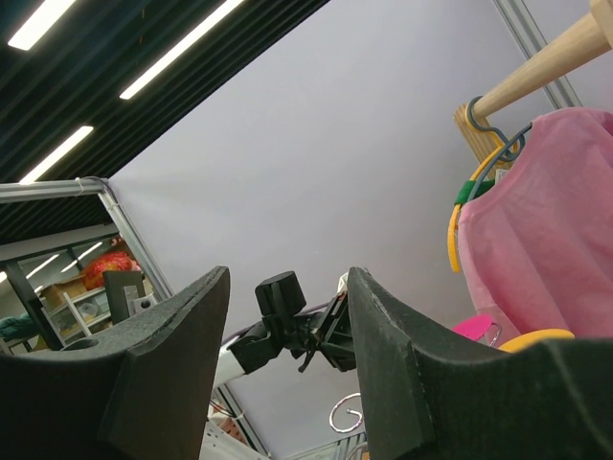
Is the rack at column 586, row 40 positioned less than 0.5 metres from the arm's fingertips? -> Yes.
